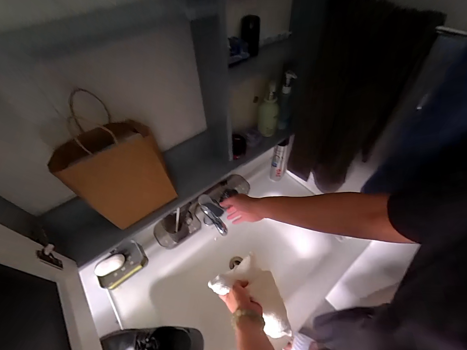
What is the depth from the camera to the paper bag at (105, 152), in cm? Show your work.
Edge pixels: (69, 105), (177, 196)
Actual size across the view ≈ 29.8 cm
Size in pixels = √((177 − 69)² + (196 − 105)²) = 141 px
Focal length ≈ 210 px
Depth = focal length × actual size / size in pixels = 210 × 29.8 / 141 = 44.4 cm
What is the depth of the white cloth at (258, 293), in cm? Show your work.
Edge pixels: (219, 274), (290, 336)
Actual size across the view ≈ 24.8 cm
Size in pixels = √((290 − 219)² + (336 − 274)²) = 94 px
Depth = focal length × actual size / size in pixels = 210 × 24.8 / 94 = 55.4 cm
